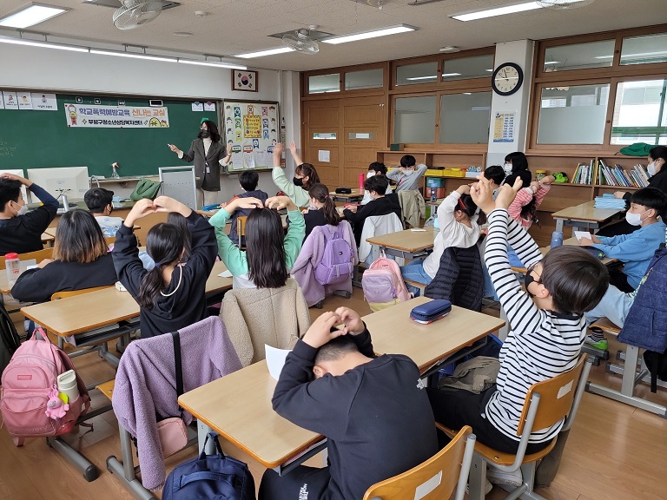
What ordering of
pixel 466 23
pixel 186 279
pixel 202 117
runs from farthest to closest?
pixel 202 117 → pixel 466 23 → pixel 186 279

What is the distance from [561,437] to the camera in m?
2.01

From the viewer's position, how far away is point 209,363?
1.97 m

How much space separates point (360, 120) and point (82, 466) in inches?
290

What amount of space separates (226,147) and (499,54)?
438cm

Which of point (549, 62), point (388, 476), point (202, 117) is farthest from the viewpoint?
point (202, 117)

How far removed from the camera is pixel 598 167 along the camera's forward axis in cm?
612

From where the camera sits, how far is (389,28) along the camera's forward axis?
555 cm

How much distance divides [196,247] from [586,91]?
19.7 feet

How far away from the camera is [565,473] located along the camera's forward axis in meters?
2.28

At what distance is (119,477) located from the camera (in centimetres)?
220

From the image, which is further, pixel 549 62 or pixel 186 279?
pixel 549 62

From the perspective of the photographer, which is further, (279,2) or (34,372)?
(279,2)

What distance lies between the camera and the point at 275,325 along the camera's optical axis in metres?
2.40

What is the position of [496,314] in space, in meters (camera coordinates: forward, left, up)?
(4.31, -1.47, -0.59)

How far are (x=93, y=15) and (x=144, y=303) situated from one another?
4.35 m

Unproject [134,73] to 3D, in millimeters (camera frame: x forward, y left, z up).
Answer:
(7258, 3034, 2690)

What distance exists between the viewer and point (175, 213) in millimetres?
2348

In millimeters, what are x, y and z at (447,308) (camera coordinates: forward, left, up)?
(2268, -543, -279)

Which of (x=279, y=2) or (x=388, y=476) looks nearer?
(x=388, y=476)

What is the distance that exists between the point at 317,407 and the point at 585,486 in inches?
67.1

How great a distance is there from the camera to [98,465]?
233cm

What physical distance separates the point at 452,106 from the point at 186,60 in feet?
13.5
